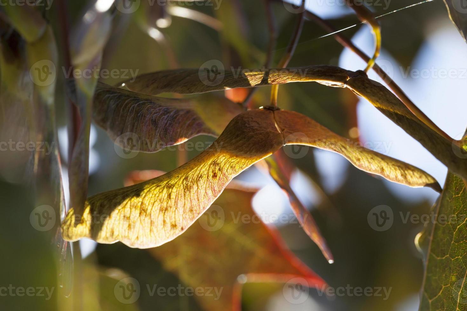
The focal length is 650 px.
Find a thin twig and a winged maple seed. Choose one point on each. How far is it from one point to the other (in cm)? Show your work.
Thin twig: at (381, 75), depth ≈ 13.4 cm
Winged maple seed: at (210, 176), depth ≈ 11.0 cm
Offset in the image plane ≈ 4.0 cm
Depth offset = 13.4 − 11.0 = 2.4 cm
Straight-line distance = √(offset in the image plane² + depth offset²) = √(4.0² + 2.4²) = 4.7 cm
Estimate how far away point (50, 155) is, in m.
0.133
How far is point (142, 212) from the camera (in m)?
0.111
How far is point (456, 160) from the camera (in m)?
0.106
